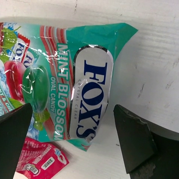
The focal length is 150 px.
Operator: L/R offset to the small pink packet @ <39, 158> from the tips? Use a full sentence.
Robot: The off-center distance of the small pink packet @ <39, 158> from the gripper centerline is 0.049 m left.
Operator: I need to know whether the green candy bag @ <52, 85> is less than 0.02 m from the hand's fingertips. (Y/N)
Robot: N
